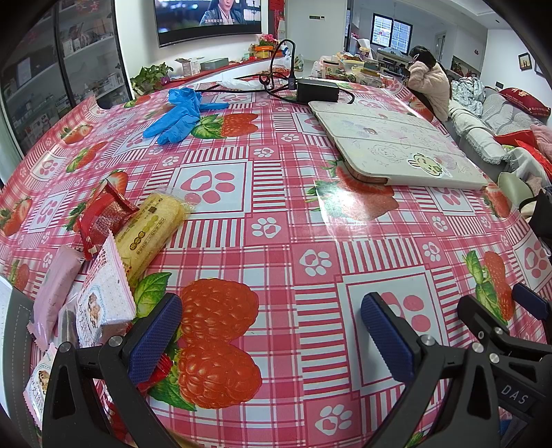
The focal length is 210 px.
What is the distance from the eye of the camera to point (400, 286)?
0.115 m

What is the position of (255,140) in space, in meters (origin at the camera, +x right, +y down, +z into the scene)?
(-0.017, -0.101, 0.211)

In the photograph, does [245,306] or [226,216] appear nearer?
[245,306]

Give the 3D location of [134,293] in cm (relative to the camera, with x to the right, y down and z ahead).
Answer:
(-8.8, 3.7, 11.2)

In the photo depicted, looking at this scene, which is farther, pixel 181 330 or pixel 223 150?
pixel 223 150

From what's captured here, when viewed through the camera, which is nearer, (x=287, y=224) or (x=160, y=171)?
(x=287, y=224)

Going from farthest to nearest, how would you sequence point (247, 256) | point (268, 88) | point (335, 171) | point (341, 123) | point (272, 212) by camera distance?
1. point (268, 88)
2. point (341, 123)
3. point (335, 171)
4. point (272, 212)
5. point (247, 256)

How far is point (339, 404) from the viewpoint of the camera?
3.07 inches

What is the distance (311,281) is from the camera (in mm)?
119

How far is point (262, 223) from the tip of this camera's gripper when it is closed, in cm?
4.5

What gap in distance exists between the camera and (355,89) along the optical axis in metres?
0.359

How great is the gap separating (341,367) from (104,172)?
0.299 m

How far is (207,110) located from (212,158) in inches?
5.93

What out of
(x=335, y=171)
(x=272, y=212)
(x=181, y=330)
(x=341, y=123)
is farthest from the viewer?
(x=341, y=123)

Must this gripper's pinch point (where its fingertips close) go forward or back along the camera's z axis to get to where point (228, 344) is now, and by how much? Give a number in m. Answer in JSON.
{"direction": "back", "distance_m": 0.032}

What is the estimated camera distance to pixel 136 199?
0.528ft

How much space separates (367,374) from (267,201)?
0.133 m

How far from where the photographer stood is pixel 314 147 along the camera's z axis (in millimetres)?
203

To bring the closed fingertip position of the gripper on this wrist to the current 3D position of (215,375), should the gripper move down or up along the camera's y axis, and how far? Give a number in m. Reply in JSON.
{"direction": "down", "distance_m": 0.036}

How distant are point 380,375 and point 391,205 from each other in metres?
0.130

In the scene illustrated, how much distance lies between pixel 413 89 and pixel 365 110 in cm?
151.2

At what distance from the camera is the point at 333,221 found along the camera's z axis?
0.145 meters

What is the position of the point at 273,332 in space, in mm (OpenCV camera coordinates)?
(1, 50, 102)

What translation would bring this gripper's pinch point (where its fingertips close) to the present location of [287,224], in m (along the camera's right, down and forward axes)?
(0.011, -0.042, 0.013)

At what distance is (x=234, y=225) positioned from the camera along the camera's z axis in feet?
0.469

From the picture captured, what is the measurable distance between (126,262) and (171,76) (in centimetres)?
224.1

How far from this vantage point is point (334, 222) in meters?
0.144
